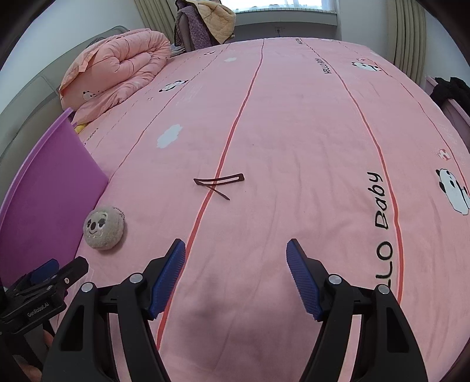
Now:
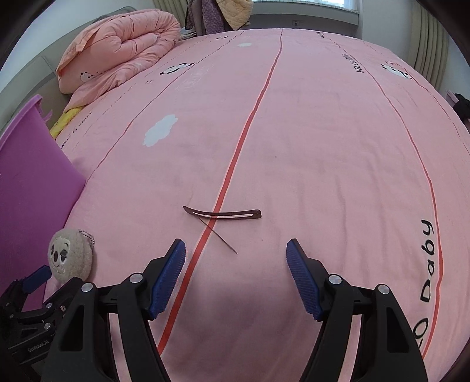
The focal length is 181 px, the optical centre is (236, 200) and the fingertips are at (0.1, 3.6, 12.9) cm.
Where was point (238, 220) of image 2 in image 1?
[230, 183]
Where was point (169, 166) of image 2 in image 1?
[180, 158]
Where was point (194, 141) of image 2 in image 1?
[197, 140]
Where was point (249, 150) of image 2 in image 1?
[235, 142]
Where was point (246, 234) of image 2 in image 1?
[235, 189]
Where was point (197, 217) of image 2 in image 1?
[203, 185]
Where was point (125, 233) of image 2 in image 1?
[151, 204]
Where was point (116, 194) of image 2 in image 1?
[140, 181]
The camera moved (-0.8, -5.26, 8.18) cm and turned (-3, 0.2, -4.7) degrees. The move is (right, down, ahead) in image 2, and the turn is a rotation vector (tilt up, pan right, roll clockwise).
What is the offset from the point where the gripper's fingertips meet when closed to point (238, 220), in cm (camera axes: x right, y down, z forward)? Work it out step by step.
Match in image 1: (230, 183)
Lens distortion: small
Corrected for the turn = (230, 183) rotated by (3, -0.2, 4.7) degrees = (231, 173)
Disparity in y = 173 - 220 = -47 px
Pixels from centre = 173 - 200 = -27 px
Depth = (focal length * move down - pixels from centre * move ahead) / disparity = (181 * (-5.26) - (-27) * 8.18) / (-47) = (-952.06 - (-220.86)) / (-47) = -731.2 / (-47) = 15.6 cm
Right of the camera = (x - centre x) * depth / focal length = (238 - 236) * 15.6 / 181 = 0.2 cm
Down from the camera = (y - centre y) * depth / focal length = (220 - 200) * 15.6 / 181 = 1.7 cm
Offset = (right, down, depth) - fingertips = (0.2, 1.7, 15.6) - (0.1, 3.6, 12.9) = (0.1, -1.9, 2.7) cm
Between the fingers? no
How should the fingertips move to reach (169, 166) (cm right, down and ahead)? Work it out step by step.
Match in image 1: (180, 158)
Lens distortion: small
Corrected for the turn = (180, 158) rotated by (3, -0.2, 4.7) degrees = (183, 143)
Disparity in y = 143 - 166 = -23 px
Pixels from centre = 143 - 200 = -57 px
Depth = (focal length * move down - pixels from centre * move ahead) / disparity = (181 * (-5.26) - (-57) * 8.18) / (-23) = (-952.06 - (-466.26)) / (-23) = -485.8 / (-23) = 21.1 cm
Right of the camera: about -8.3 cm
Down from the camera: about -4.2 cm
Offset = (right, down, depth) - fingertips = (-8.3, -4.2, 21.1) - (0.1, 3.6, 12.9) = (-8.4, -7.8, 8.2) cm
Between the fingers? no
